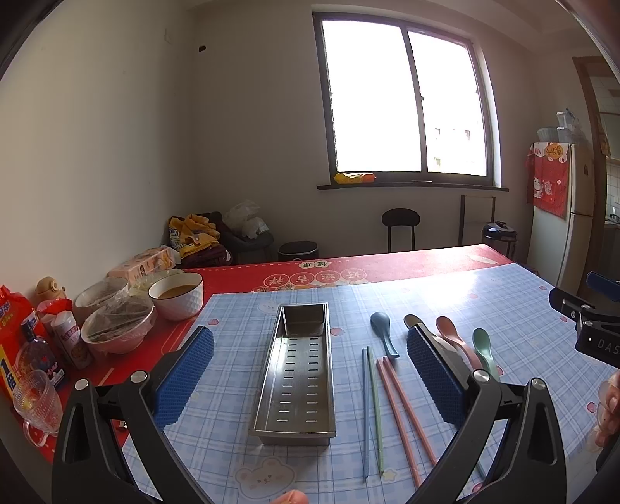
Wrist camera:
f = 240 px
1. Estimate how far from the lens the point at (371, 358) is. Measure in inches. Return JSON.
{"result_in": 14.0}
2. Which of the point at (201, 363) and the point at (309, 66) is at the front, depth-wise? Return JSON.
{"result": "point at (201, 363)"}
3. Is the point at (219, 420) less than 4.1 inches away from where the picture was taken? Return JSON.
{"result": false}
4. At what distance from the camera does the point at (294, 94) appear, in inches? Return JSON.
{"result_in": 48.1}
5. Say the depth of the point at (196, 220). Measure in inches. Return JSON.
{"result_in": 42.7}
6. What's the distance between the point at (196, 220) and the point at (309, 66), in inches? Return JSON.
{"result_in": 46.2}
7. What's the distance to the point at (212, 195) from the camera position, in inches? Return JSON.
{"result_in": 55.0}
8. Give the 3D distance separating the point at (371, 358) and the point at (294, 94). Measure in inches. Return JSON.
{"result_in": 57.7}
